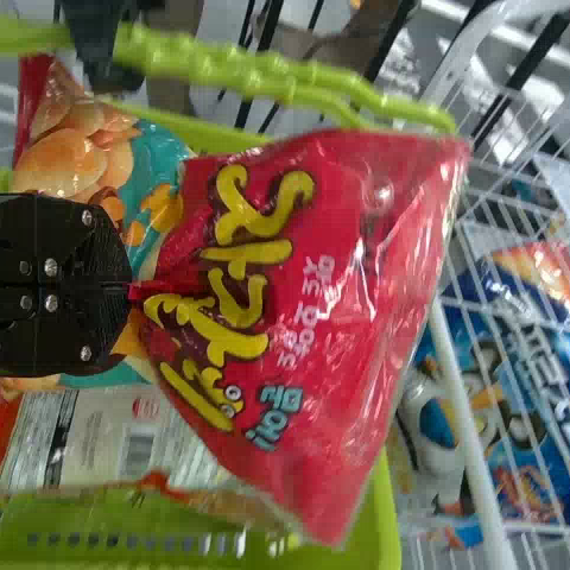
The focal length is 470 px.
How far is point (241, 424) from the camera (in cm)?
16.8
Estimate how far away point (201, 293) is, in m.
0.181
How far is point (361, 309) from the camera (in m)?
0.169
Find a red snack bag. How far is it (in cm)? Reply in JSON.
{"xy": [308, 298], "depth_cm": 16.4}
